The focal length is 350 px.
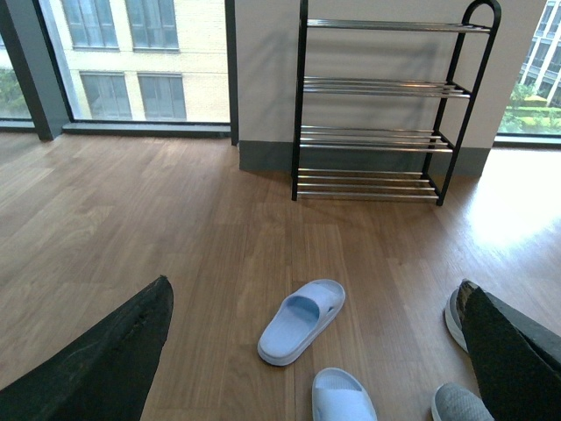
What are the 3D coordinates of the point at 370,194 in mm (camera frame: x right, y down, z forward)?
(309, -69, 1193)

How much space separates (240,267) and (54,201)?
2.356 ft

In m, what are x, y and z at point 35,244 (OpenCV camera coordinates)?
(-0.651, 0.079, 0.922)

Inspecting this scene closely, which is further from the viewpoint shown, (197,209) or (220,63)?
(220,63)

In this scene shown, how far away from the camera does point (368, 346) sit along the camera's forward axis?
67.5cm

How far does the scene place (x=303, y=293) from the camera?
722 mm

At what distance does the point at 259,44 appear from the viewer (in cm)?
111.6

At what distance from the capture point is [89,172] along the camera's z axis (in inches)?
52.21

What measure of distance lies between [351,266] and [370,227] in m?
0.193

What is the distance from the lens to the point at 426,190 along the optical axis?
47.98 inches

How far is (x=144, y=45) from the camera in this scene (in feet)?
5.376

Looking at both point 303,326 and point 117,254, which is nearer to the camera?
point 303,326

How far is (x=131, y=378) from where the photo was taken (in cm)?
7.9

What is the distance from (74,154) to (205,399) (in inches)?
51.18

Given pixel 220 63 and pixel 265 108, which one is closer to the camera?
pixel 265 108

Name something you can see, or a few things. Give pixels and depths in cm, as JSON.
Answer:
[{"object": "slides", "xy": [302, 320], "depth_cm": 69.0}]

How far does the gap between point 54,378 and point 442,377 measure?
2.303 ft

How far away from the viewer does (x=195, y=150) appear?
1.528 metres
